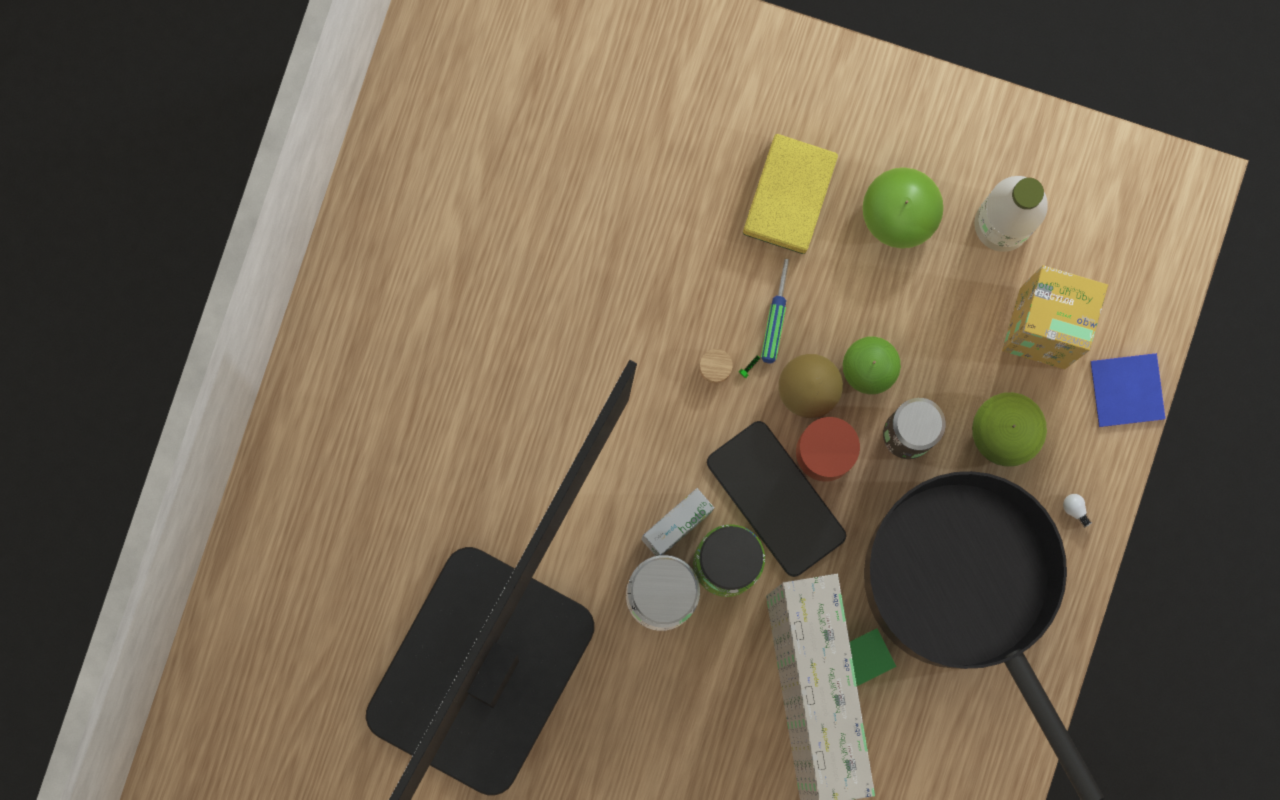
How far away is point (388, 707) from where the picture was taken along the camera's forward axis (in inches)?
165.55

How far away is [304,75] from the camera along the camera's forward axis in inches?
147.15

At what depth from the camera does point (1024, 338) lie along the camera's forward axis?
4119 millimetres

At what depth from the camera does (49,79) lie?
16.792 ft

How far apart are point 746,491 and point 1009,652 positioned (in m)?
0.318

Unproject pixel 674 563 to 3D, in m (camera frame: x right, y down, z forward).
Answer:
(0.035, 0.165, 4.121)

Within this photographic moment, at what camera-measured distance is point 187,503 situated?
391.9 cm

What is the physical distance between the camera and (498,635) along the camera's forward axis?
13.181 feet

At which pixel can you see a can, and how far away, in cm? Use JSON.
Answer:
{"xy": [914, 428], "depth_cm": 411.9}

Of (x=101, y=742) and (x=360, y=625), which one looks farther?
(x=360, y=625)

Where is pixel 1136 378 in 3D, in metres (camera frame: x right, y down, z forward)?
(0.518, -0.022, 4.257)

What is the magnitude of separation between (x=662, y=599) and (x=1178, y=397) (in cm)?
120.9

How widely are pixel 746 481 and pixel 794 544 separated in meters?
0.082

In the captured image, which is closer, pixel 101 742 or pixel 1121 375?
pixel 101 742

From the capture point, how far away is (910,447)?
4.120 m

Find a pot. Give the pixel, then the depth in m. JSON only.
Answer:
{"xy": [974, 587], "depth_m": 4.236}

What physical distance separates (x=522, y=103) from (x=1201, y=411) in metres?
1.222

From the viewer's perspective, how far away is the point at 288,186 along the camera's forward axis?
12.757 ft
